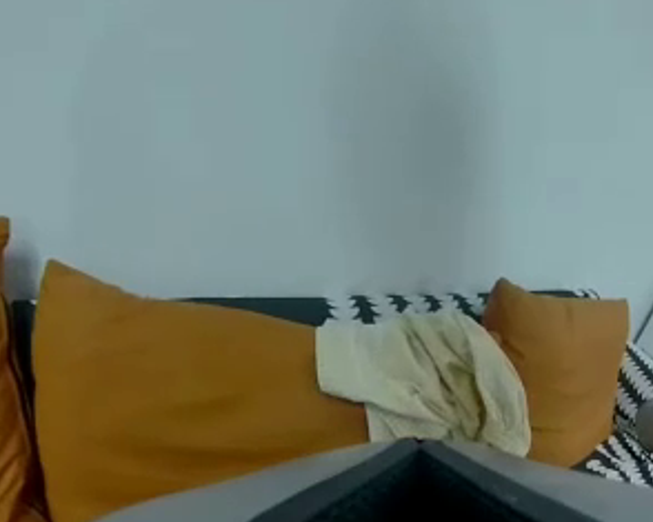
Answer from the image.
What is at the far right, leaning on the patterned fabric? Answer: A small orange-brown cushion
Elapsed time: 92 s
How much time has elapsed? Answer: 92 seconds
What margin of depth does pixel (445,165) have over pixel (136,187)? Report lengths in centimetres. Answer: 10.1 centimetres.
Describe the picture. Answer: Mustard and orange-brown cushions and a crumpled cream cloth rest on a seat with dark and black-and-white patterned fabric against a plain wall, with part of a grey and black gripper at the bottom.
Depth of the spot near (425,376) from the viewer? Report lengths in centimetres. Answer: 28.4 centimetres.
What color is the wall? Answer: Pale bluish grey
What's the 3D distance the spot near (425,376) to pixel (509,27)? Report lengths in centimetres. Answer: 50.5 centimetres.
